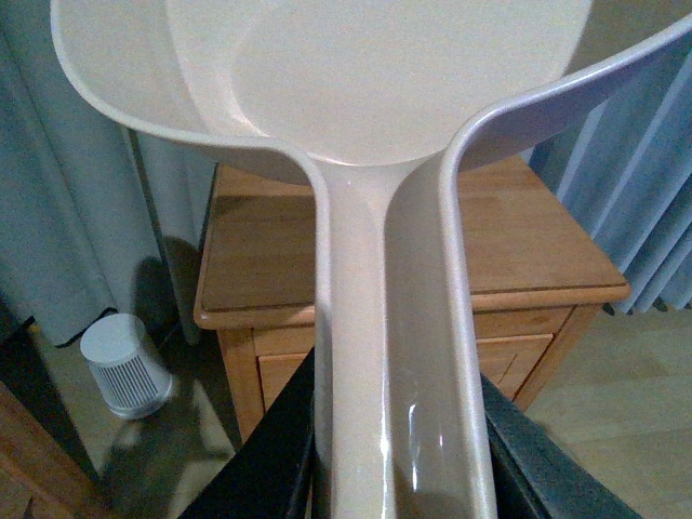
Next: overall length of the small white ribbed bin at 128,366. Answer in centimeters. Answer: 21 cm
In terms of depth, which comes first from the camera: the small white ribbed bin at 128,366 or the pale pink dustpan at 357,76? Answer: the pale pink dustpan
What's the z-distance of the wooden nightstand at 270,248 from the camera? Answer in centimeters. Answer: 50 cm
